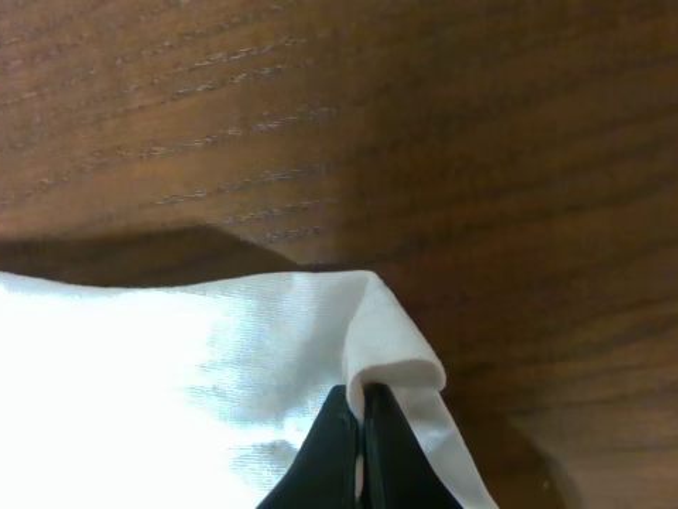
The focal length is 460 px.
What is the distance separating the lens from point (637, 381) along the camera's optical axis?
90 mm

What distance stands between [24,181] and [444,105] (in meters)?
0.099

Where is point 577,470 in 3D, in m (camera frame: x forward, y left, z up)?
(0.095, -0.051, -0.046)

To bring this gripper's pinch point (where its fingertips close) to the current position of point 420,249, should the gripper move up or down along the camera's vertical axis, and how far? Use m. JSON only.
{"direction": "up", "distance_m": 0.035}

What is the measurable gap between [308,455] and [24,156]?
9.8 cm

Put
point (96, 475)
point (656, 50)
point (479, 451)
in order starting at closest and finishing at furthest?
1. point (656, 50)
2. point (479, 451)
3. point (96, 475)

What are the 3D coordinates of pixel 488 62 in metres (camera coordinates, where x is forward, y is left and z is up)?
(0.085, -0.028, 0.036)

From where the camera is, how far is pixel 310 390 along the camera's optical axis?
10.5cm

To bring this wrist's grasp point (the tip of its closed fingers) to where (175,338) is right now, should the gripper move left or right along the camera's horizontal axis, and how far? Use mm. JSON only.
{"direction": "left", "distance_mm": 42}

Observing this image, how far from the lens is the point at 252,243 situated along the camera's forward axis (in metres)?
0.102

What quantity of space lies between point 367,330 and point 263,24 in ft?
0.218

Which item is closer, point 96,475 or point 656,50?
point 656,50

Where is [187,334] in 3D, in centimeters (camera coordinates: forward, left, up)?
(10.7, 3.5, -1.8)

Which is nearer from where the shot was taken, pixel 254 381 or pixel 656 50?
pixel 656 50

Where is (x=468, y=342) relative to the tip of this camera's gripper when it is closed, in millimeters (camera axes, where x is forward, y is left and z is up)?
(1, -23, 16)

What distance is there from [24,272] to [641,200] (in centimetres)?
14.0

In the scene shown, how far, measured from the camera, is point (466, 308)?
3.72 inches

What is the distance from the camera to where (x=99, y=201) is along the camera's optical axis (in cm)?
10.8

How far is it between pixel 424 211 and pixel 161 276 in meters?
0.062

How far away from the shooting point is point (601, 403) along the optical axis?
9.2 cm

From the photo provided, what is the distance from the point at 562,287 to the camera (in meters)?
0.090

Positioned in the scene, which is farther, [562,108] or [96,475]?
[96,475]

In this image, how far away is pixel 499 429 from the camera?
0.098 m

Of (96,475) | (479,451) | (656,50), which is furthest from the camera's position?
(96,475)

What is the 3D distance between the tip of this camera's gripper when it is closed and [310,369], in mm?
16

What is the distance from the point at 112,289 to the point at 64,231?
0.018 m

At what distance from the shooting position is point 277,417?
4.22 inches
